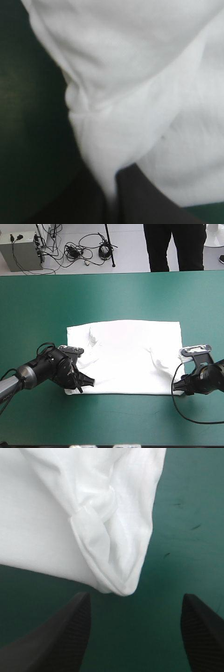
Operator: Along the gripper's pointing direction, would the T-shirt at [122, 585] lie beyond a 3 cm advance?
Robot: yes
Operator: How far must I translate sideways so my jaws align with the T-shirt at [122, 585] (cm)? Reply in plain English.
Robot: Estimate: 1.0 cm left.
